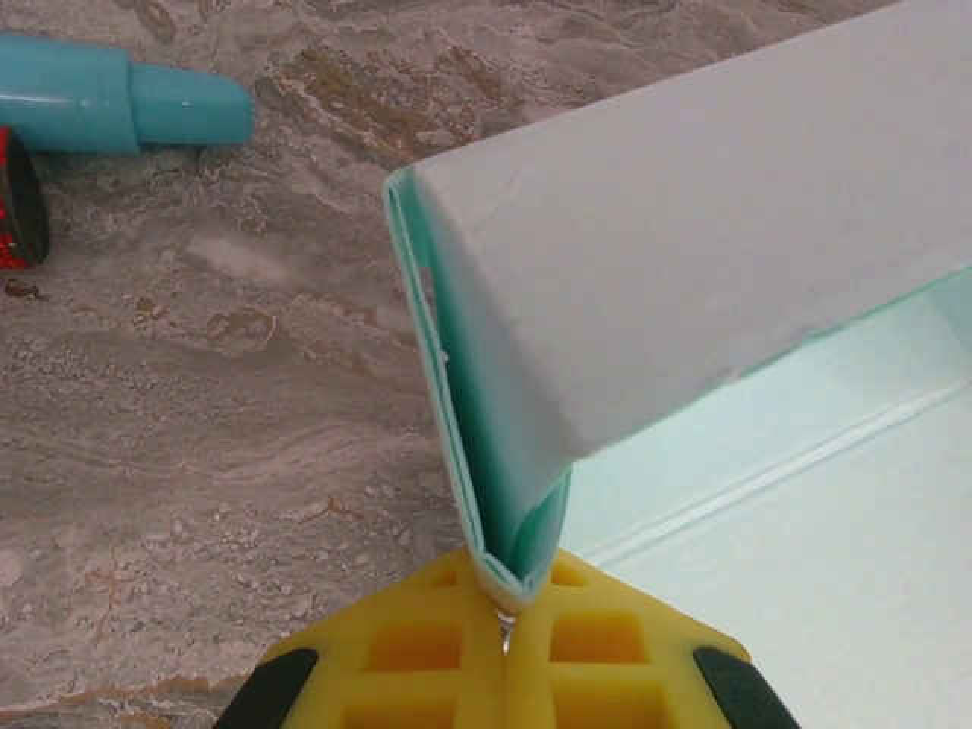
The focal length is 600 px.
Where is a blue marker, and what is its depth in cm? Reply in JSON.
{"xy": [72, 97], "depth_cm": 17.6}
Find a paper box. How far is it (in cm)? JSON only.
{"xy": [696, 325], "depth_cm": 6.3}
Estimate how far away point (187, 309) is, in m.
0.199
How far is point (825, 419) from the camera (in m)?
0.158
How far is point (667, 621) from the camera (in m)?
0.068
